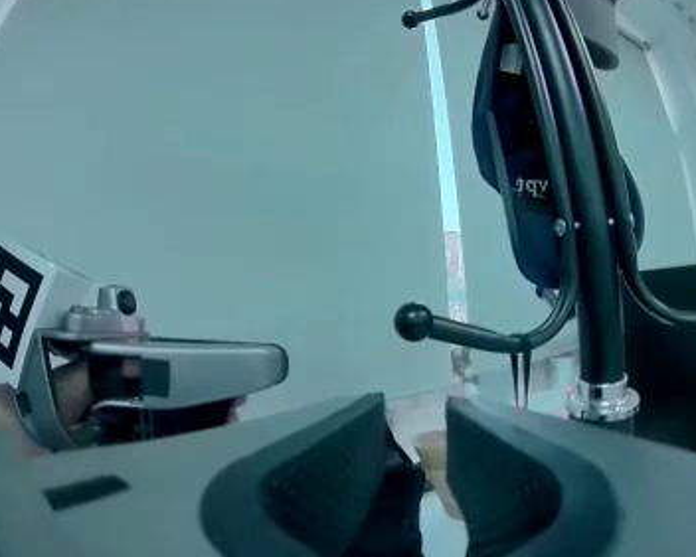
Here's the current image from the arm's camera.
Question: From where this photo was taken, how far away is the spot at pixel (546, 332)? Use centimeters.
Answer: 15.4 centimeters

Question: From where this photo was taken, how far away is the spot at pixel (602, 139)? Use centimeters.
Answer: 14.2 centimeters

Question: From where this photo was taken, how far away is the spot at pixel (163, 255)? Use centimeters.
Answer: 71.6 centimeters

Question: From where this photo was taken, how far away is the spot at pixel (420, 245)? Use centimeters.
Answer: 79.5 centimeters

Question: From where this photo was taken, how far away is the spot at pixel (675, 139)? Use centimeters.
Answer: 102.2 centimeters

Question: From where this photo was taken, how far away is the spot at pixel (653, 200)? Use centimeters.
Answer: 95.4 centimeters

Question: Roughly how far is the spot at pixel (420, 245) from the spot at pixel (169, 388) in the actual scene? Use centimeters.
Answer: 72.0 centimeters

Question: I want to know how far the spot at pixel (675, 139) is from the spot at pixel (602, 139). Use centimeters.
Answer: 215.2 centimeters

